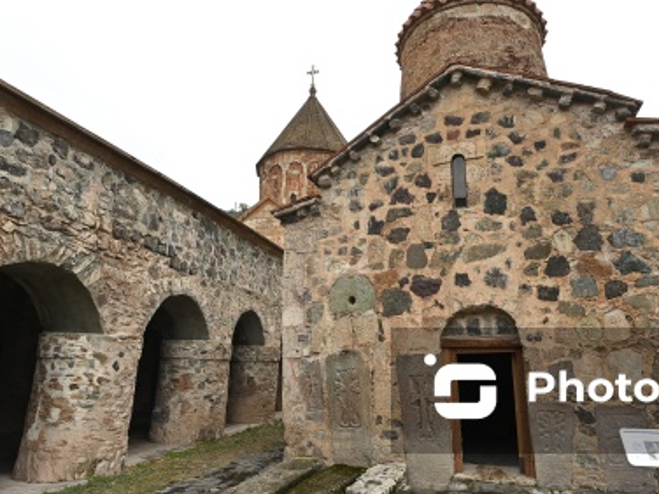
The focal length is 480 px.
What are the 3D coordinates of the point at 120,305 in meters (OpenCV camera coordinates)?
(-2.93, 0.83, 6.83)

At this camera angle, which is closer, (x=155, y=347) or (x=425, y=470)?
(x=425, y=470)

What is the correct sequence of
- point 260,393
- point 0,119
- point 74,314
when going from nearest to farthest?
point 0,119 < point 74,314 < point 260,393

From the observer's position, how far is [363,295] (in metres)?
6.62

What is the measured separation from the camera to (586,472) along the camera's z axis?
518 centimetres

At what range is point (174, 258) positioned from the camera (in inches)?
319

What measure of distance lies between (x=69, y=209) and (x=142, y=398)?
25.8ft

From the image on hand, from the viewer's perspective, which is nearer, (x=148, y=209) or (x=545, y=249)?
(x=545, y=249)

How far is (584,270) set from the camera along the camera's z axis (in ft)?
18.4

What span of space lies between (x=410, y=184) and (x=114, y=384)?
4.94m

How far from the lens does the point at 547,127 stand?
20.1ft

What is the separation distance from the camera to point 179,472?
666 centimetres

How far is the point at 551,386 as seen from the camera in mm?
5509

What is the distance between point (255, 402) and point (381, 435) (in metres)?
5.79

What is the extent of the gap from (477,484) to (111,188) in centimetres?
617

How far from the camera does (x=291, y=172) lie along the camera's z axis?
20.2 meters

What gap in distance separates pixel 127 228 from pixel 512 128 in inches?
219

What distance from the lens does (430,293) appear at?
6.23 metres

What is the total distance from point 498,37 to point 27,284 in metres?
9.00

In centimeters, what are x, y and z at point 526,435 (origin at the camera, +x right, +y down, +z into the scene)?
(239, 228, 562)

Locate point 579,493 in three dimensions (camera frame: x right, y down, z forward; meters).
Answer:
(2.74, 2.70, 5.03)

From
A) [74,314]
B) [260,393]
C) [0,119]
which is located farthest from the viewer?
[260,393]

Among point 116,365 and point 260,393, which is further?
point 260,393
